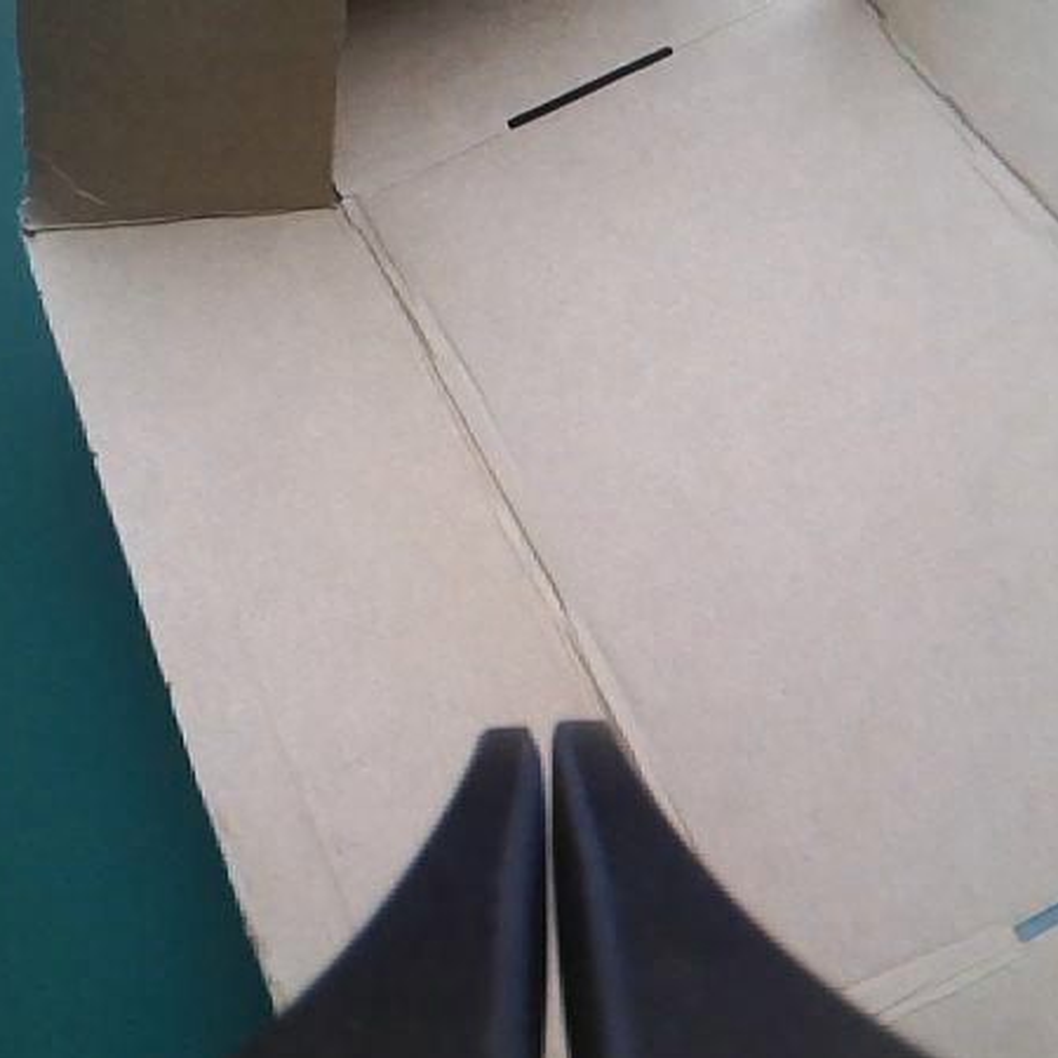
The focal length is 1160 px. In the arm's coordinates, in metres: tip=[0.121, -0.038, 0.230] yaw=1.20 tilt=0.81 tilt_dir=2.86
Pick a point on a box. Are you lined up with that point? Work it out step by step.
Box: at (847, 471)
Spot straight below the gripper: (611, 952)
Error right in the image ~ 0.069 m
Error up in the image ~ 0.116 m
Image right, in the arm's axes = (cos(yaw), sin(yaw)) = (cos(1.20), sin(1.20)) = (0.362, 0.932)
Image up, in the arm's axes = (-sin(yaw), cos(yaw)) = (-0.932, 0.362)
Move = error right * image right + error up * image up = 0.069 * (0.362, 0.932) + 0.116 * (-0.932, 0.362) = (-0.083, 0.106) m
Goal = tip + move = (0.121, -0.038) + (-0.083, 0.106) = (0.038, 0.068) m
Length of the move = sqrt((-0.083)**2 + 0.106**2) = 0.135 m
Lined up (within 0.02 m)? 0.135 >= 0.02, so no
